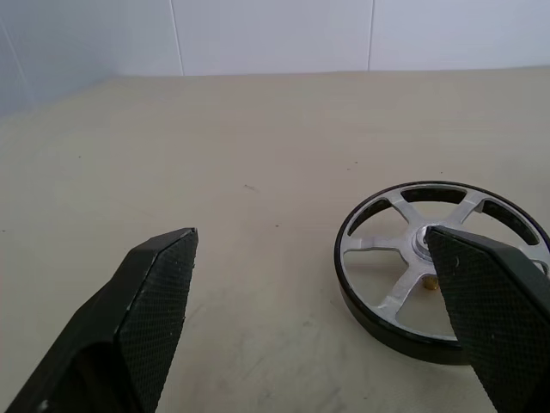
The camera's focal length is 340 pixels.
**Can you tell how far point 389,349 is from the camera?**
It's 13.6 cm away.

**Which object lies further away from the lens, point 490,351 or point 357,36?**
Farther: point 357,36

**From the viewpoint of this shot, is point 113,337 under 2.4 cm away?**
no

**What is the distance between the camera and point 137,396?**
Maybe 6.2 cm.

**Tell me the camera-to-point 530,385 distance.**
6.1 cm.

